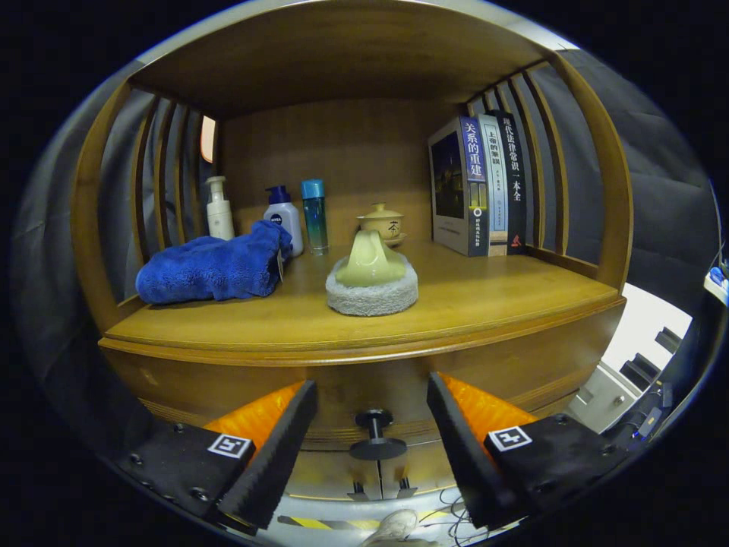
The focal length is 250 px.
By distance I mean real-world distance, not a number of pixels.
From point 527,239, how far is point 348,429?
14.33 inches

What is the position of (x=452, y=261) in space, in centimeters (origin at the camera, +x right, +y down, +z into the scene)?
(11.1, -1.8, 30.1)

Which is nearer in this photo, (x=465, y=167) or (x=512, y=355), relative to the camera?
(x=512, y=355)

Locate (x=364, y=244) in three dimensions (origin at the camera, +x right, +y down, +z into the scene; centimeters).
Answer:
(0.0, -2.5, 18.2)

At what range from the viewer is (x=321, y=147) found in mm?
407

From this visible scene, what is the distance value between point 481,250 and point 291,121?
0.433 metres

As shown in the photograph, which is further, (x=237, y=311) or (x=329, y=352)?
(x=237, y=311)

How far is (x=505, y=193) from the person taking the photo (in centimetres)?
29.0

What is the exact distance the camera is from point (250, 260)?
0.205 metres

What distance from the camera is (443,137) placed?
1.094 ft

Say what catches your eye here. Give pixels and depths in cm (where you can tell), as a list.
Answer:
- blue cap (279, 194): 36.5 cm
- blue towel (213, 266): 19.4 cm
- white pump bottle (219, 209): 34.8 cm
- shoe (396, 526)
- teal bottle (314, 216): 38.2 cm
- pale yellow handle (373, 281): 16.9 cm

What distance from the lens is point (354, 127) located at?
1.306 feet

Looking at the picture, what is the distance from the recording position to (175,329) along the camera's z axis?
15.8 centimetres

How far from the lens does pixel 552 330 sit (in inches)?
5.59

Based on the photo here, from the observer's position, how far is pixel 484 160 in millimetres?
277

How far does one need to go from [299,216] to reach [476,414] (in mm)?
389

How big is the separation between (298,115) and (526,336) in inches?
20.77

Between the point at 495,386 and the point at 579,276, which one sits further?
the point at 579,276
